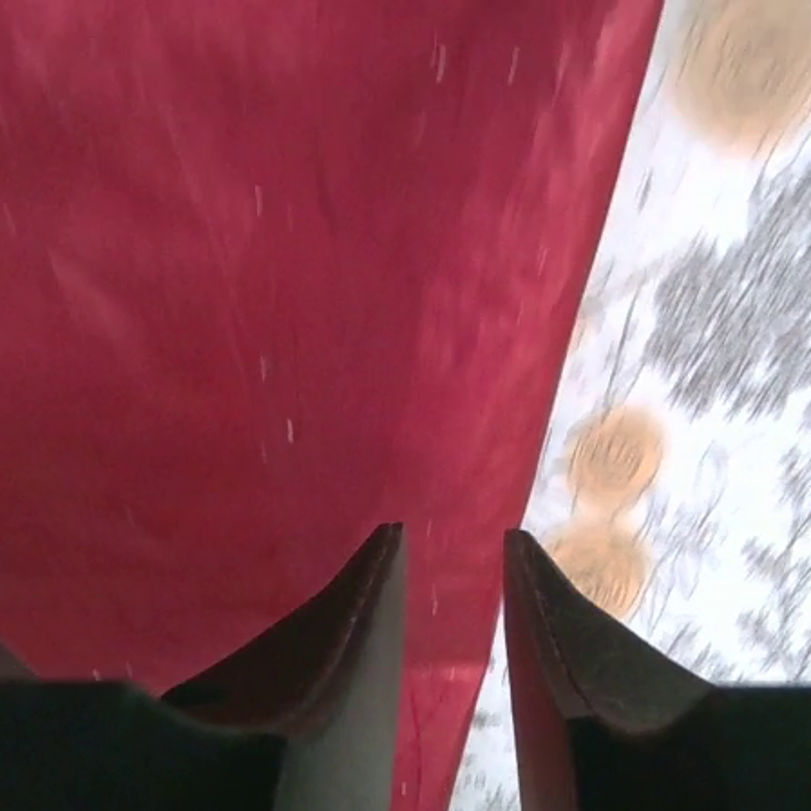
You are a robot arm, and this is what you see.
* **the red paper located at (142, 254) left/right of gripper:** left
